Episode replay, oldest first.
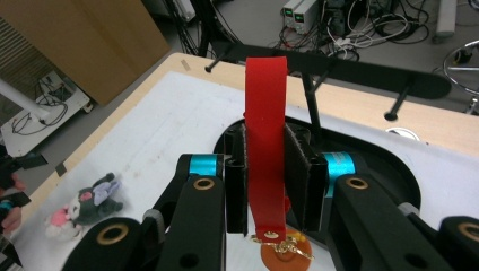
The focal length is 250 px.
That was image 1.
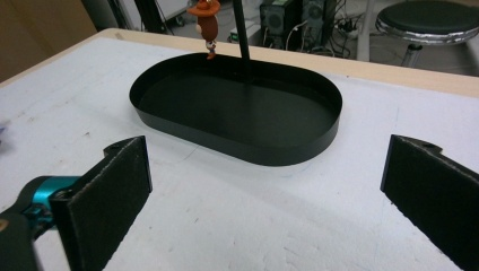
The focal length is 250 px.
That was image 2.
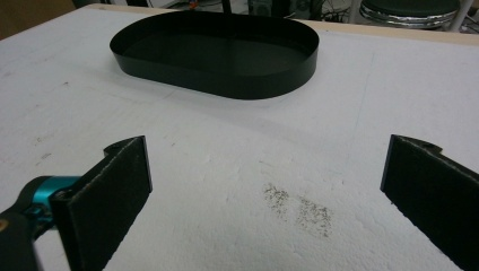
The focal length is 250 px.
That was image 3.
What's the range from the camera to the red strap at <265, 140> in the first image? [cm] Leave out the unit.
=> 9.5
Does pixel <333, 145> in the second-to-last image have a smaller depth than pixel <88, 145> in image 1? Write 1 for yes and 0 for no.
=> 1
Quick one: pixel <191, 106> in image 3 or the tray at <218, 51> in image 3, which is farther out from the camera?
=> tray at <218, 51> in image 3
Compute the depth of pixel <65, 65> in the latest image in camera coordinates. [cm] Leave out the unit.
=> 37.9
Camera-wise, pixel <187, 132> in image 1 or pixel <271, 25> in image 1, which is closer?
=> pixel <187, 132> in image 1
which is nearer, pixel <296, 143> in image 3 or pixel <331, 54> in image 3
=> pixel <296, 143> in image 3
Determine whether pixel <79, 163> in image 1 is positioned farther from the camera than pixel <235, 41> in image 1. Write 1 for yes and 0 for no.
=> 0
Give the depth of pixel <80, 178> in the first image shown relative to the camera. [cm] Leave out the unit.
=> 53.2
